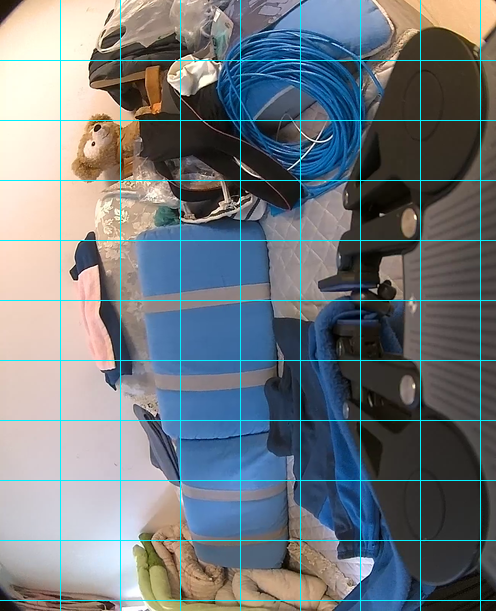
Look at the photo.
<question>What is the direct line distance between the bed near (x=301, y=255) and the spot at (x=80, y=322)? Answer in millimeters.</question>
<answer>751 mm.</answer>
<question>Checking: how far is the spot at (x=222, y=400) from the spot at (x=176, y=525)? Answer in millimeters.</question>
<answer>791 mm.</answer>
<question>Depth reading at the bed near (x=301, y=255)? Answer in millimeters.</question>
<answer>585 mm.</answer>
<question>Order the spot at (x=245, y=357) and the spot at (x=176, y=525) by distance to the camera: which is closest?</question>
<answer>The spot at (x=245, y=357).</answer>
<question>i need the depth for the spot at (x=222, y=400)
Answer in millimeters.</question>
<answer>699 mm.</answer>
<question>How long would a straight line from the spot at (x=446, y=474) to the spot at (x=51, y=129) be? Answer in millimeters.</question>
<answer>1320 mm.</answer>
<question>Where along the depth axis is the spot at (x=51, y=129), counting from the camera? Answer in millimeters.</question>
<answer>723 mm.</answer>
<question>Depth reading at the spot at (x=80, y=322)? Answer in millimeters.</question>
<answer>816 mm.</answer>
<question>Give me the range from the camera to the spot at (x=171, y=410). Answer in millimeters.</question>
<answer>695 mm.</answer>
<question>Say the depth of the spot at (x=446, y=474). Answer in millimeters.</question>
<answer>38 mm.</answer>
